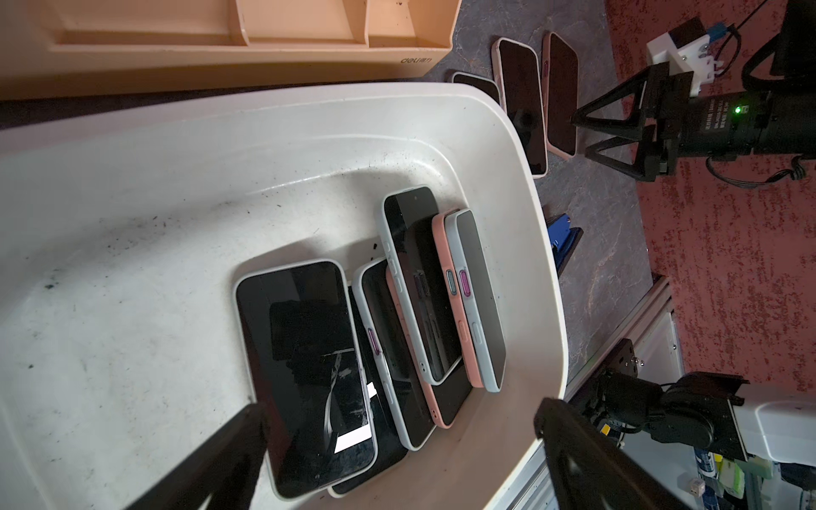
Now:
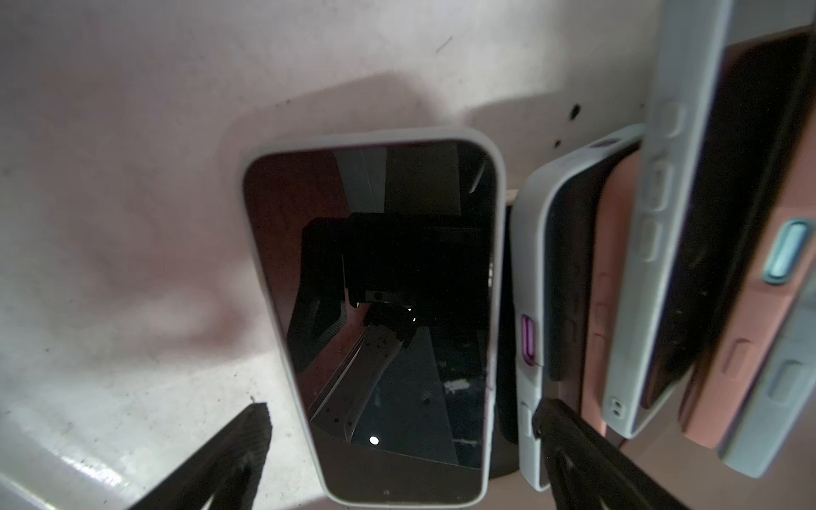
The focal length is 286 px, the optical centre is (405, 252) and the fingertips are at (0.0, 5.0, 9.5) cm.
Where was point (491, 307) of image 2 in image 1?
[352, 331]
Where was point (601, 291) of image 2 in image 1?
[399, 312]
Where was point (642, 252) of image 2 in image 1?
[398, 289]
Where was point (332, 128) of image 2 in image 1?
[273, 264]
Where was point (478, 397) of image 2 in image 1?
[356, 376]
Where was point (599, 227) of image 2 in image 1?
[389, 285]
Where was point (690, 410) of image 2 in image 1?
[466, 368]
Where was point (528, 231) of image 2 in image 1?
[357, 289]
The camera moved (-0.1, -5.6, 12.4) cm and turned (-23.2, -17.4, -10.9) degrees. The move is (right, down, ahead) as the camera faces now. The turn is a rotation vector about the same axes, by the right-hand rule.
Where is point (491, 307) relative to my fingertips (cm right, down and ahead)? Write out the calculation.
Match in image 1: (352, 331)
Lens distortion: small, but non-square pixels can throw off triangulation
Depth ≈ 8.7 cm
Right of the camera ≈ 2.6 cm
Down from the camera ≈ 1.5 cm
Offset = (right, down, depth) − fingertips = (2.6, 1.5, 8.7) − (0.0, 5.0, 9.5) = (2.6, -3.5, -0.8) cm
Between the fingers? no
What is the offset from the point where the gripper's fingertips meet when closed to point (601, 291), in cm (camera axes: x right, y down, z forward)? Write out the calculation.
Match in image 1: (399, 312)
Lens distortion: small
Without the rotation = (399, 312) rotated by (23.2, 17.4, 10.9) degrees = (488, 201)
Disparity in x = 488 − 601 = -113 px
Pixels from centre = 488 − 405 = 83 px
Depth = (focal length × move right − pixels from centre × move ahead) / disparity = (286 × (-0.1) − 83 × 12.4) / (-113) = (-28.6 − 1029.2) / (-113) = -1057.8 / (-113) = 9.4 cm
Right of the camera = (x − centre x) × depth / focal length = (601 − 405) × 9.4 / 286 = 6.4 cm
Down from the camera = (y − centre y) × depth / focal length = (291 − 252) × 9.4 / 286 = 1.3 cm
Offset = (right, down, depth) − fingertips = (6.4, 1.3, 9.4) − (0.0, 5.0, 9.5) = (6.4, -3.7, -0.1) cm
Between the fingers? no
